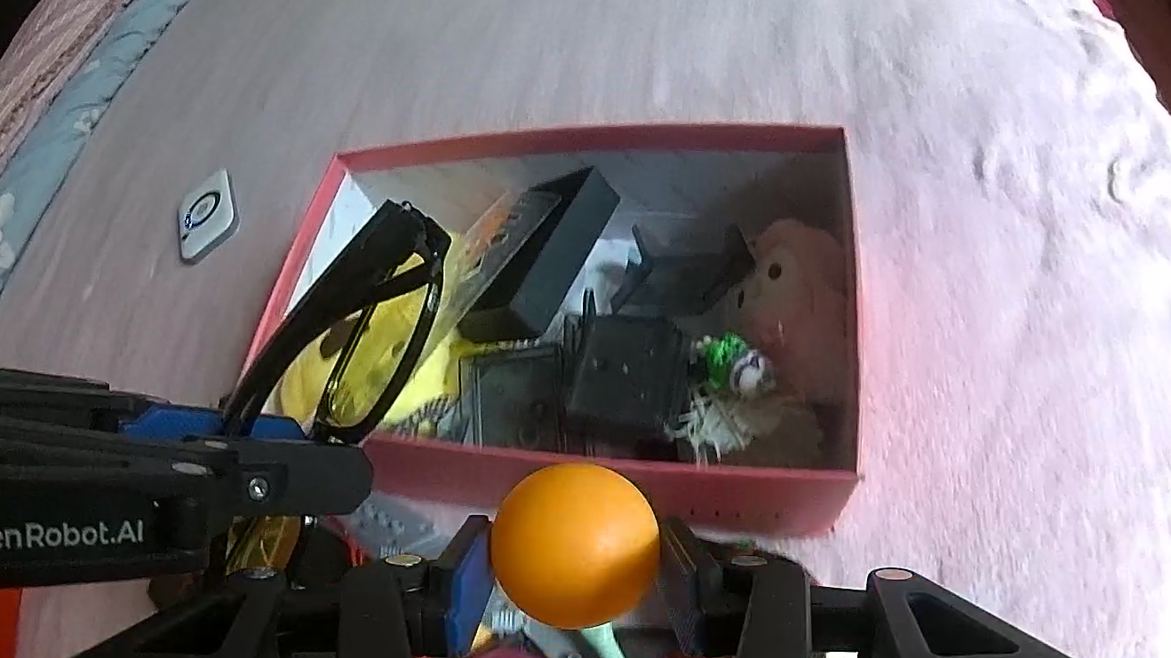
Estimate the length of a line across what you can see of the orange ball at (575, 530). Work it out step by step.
Actual size ~ 3.4 cm
Edge pixels: (575, 462), (575, 630)
Apparent size = 630 - 462 = 168 px
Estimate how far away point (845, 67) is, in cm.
41.2
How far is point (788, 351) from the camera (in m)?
0.274
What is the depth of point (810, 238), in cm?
29.0
